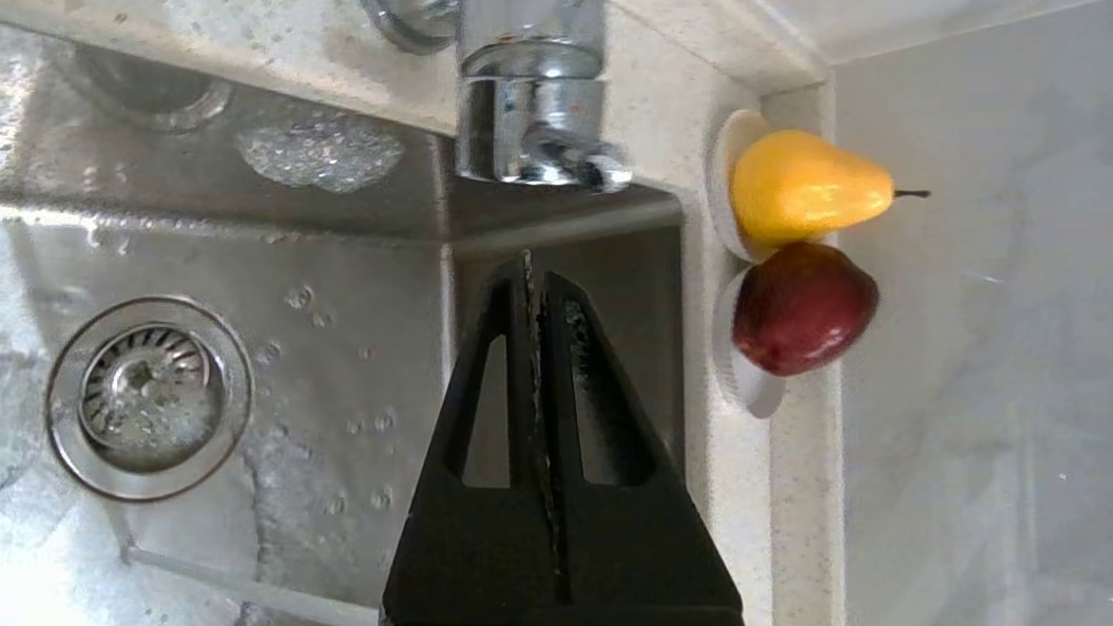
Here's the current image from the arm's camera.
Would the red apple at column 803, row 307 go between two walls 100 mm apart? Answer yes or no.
Yes
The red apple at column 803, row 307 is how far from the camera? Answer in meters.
0.434 m
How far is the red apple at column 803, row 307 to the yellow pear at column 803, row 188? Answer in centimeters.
8.1 cm
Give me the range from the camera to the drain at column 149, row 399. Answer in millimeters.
414 mm
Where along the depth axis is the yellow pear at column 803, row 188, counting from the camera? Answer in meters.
0.451 m
